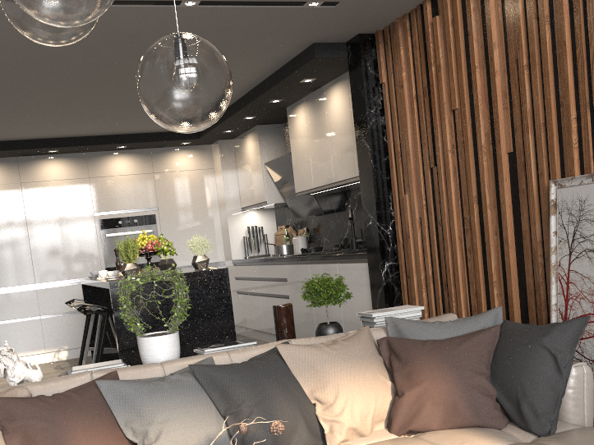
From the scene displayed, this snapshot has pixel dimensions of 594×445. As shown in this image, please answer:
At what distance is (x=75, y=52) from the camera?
4.72m

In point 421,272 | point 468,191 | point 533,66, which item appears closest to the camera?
point 533,66

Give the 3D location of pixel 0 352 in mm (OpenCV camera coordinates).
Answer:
(-1407, 614, 3322)

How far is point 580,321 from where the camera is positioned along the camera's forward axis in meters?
3.10

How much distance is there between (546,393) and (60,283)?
6.21 m

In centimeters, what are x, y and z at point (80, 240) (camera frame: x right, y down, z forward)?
(-246, 21, 812)

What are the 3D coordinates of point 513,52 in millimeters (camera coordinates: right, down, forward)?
(1108, -863, 3874)

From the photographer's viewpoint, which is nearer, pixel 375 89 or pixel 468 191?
pixel 468 191

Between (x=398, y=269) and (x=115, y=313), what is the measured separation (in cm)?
206

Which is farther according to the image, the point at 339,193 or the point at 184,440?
the point at 339,193

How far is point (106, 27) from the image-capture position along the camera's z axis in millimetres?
4315

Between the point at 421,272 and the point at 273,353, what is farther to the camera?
the point at 421,272

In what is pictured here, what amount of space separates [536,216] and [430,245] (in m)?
1.06

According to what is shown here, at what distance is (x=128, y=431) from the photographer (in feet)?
9.37

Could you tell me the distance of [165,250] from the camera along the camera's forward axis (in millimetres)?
5390

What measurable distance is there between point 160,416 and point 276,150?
522 centimetres

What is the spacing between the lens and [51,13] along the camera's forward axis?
1425 millimetres

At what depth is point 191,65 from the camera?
1.73 metres

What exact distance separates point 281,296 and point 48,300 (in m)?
2.77

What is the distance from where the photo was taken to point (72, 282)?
26.5 ft

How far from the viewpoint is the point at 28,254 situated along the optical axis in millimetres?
7903

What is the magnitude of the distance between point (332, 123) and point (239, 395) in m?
3.48

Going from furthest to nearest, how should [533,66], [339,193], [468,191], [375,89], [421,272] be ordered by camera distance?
1. [339,193]
2. [375,89]
3. [421,272]
4. [468,191]
5. [533,66]
